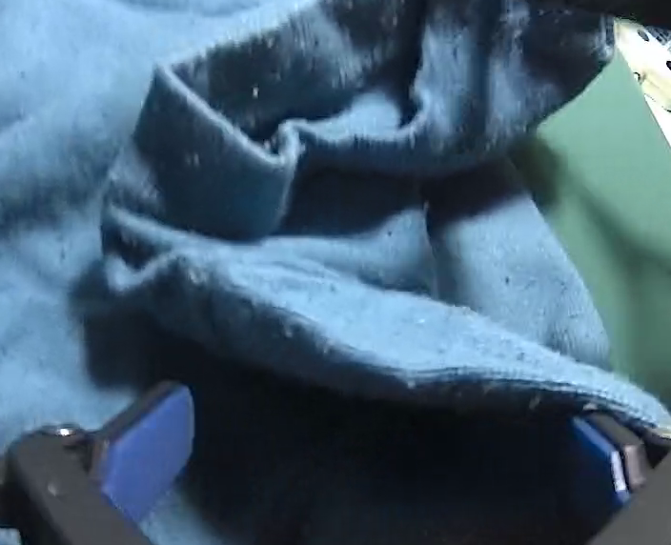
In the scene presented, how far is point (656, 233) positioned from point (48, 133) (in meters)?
0.298

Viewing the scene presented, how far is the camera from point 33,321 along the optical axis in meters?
0.220

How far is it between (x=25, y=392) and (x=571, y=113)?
1.028 feet

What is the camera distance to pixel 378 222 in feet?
0.812

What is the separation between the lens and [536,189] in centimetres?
33.8

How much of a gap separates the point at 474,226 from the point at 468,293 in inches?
1.17

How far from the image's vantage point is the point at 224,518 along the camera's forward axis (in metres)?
0.206

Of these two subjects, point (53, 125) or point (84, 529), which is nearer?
point (84, 529)

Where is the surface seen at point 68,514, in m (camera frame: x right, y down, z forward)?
(-0.032, 0.029, 0.076)

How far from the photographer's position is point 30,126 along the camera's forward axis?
24.3 centimetres

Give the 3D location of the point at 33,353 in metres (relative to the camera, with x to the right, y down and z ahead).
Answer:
(-0.098, 0.027, 0.216)

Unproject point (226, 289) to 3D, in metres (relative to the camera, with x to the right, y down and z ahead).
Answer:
(-0.025, 0.004, 0.160)

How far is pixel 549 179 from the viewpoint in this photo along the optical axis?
0.343m

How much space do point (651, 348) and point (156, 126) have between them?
244 mm

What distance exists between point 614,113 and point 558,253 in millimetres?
164

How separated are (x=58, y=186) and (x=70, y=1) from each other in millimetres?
110

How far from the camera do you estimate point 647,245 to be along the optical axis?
0.343 m

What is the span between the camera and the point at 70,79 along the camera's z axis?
27.0 centimetres

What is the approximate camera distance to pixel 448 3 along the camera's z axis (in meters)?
0.205
